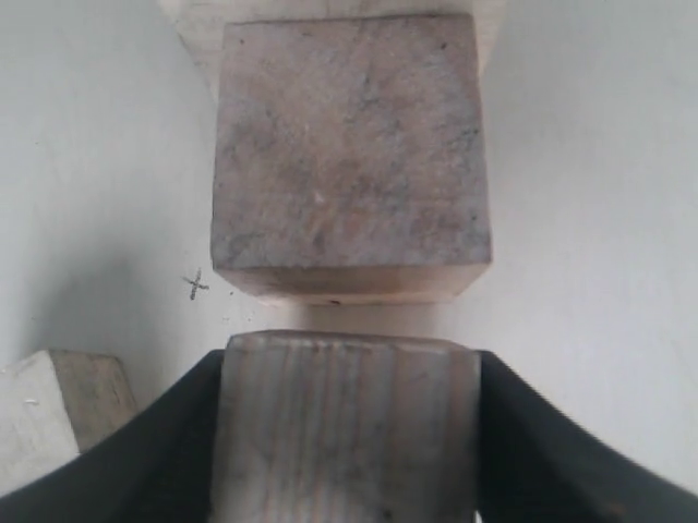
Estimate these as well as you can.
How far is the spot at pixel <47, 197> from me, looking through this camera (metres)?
0.188 metres.

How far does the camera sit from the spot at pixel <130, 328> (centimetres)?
17.4 centimetres.

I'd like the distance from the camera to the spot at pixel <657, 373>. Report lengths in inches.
6.4 inches.

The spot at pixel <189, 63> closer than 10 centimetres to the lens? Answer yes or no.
No.

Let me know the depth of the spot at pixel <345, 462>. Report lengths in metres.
0.093 metres.

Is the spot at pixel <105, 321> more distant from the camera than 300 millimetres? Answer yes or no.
No.

